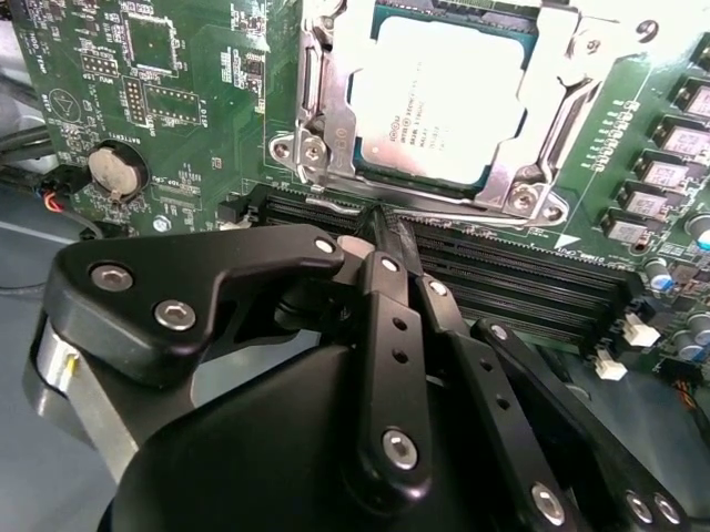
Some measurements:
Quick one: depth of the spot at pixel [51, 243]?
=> From the lens, the spot at pixel [51, 243] is about 19.6 cm away.
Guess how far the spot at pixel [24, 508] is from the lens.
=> The spot at pixel [24, 508] sits 12.1 cm from the camera.
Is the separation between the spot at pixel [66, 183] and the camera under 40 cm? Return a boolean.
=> true
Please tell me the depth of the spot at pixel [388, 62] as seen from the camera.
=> The camera is separated from the spot at pixel [388, 62] by 12.2 cm.
